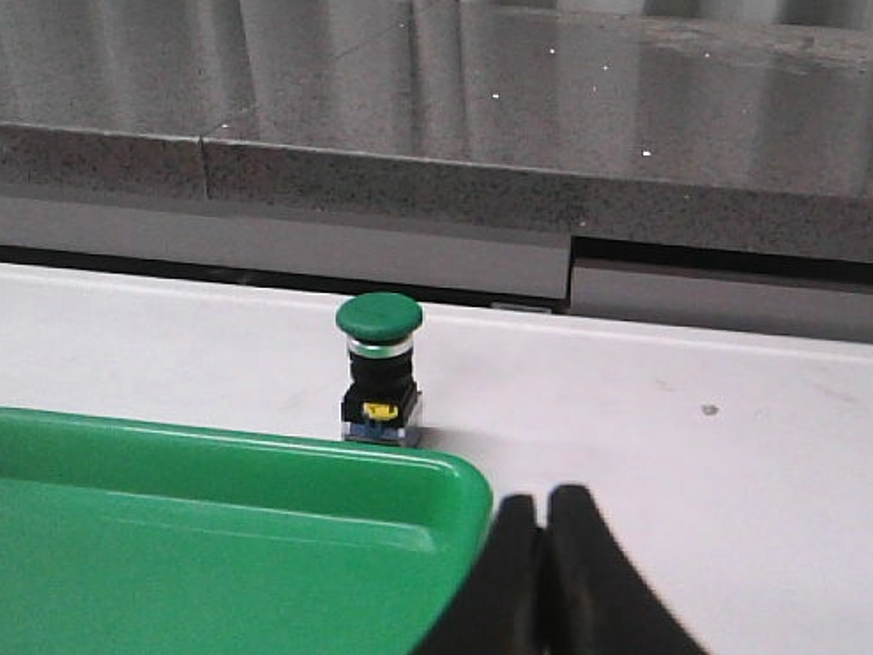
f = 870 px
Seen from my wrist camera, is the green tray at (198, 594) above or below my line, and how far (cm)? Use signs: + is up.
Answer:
-14.5
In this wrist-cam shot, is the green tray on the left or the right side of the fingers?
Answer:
left
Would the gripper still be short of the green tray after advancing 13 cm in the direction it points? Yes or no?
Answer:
yes
